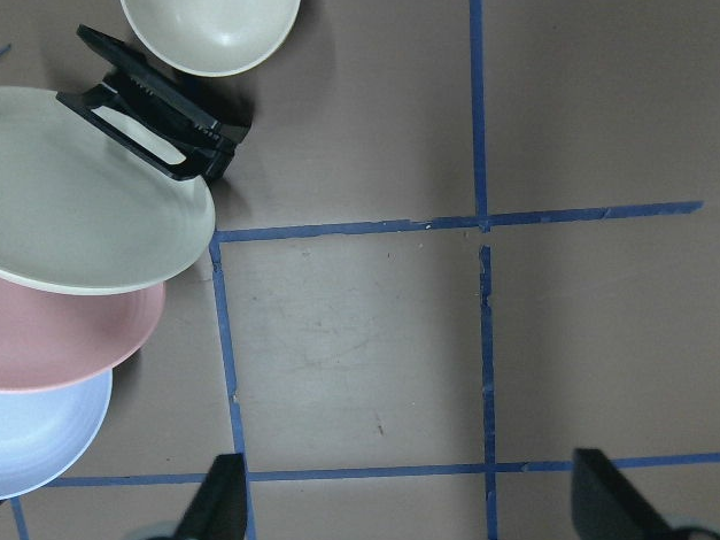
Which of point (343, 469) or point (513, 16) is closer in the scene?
point (513, 16)

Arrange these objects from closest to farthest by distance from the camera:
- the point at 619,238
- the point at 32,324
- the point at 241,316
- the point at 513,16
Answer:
the point at 32,324
the point at 513,16
the point at 619,238
the point at 241,316

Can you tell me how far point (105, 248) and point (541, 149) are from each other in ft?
1.147

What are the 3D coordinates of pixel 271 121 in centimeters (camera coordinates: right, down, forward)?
(-7.5, -12.7, 45.9)

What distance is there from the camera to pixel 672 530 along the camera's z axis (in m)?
0.101

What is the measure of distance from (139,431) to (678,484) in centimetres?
53.4

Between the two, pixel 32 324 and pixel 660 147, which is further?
pixel 660 147

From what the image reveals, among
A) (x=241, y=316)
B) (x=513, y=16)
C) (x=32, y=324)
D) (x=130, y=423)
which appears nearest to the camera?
(x=32, y=324)

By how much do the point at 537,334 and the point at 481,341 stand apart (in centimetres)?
5.1

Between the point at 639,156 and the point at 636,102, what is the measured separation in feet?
0.144

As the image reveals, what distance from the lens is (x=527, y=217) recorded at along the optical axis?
46.4 centimetres

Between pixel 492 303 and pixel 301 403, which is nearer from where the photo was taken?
pixel 492 303

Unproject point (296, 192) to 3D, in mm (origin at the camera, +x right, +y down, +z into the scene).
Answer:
(-55, -68, 473)

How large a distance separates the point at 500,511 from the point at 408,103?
0.403 m

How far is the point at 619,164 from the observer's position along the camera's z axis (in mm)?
447

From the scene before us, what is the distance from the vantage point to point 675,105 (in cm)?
43.3

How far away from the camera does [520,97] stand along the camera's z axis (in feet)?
1.444

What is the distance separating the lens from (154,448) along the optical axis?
1.782ft

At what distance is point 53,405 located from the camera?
504 mm

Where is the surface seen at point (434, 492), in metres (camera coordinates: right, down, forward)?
(0.075, 0.222, 0.536)

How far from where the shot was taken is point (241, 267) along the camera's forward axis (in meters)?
0.493

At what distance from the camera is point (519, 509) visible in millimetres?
533

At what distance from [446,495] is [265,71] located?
17.07 inches
